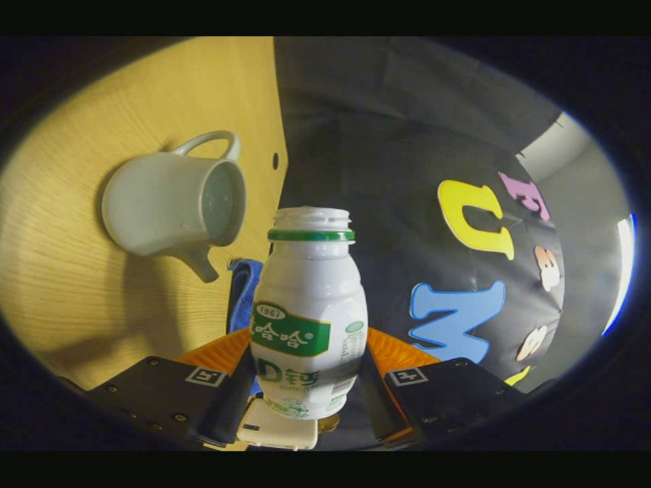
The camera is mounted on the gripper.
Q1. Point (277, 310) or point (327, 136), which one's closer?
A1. point (277, 310)

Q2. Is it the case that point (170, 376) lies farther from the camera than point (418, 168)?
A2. no

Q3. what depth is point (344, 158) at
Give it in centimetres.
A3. 55.1

